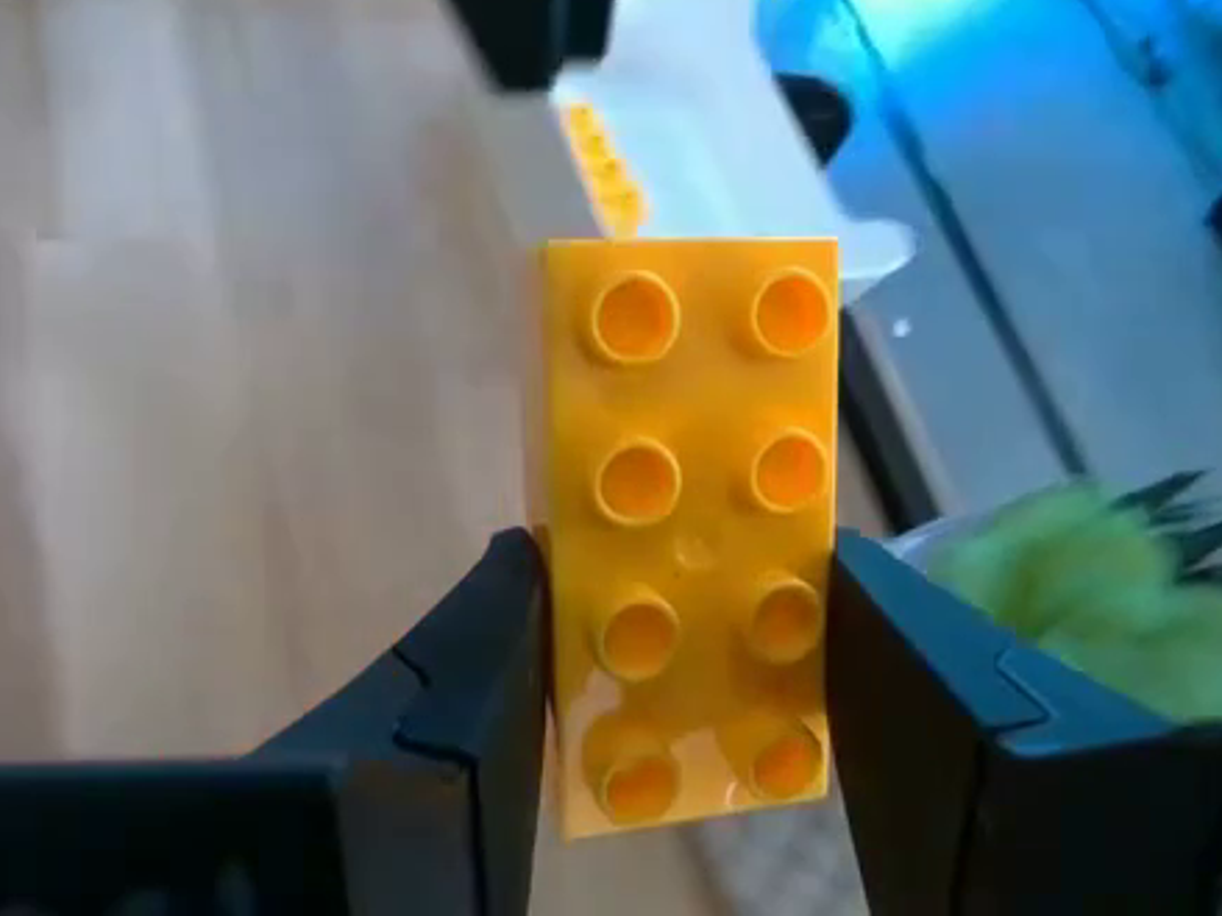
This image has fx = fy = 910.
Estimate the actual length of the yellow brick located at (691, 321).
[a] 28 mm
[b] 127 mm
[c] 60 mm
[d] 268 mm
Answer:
c
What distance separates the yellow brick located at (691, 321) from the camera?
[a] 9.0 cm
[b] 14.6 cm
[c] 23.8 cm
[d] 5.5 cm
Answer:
a
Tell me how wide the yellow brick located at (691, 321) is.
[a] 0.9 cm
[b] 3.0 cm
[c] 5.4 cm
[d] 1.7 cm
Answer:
b
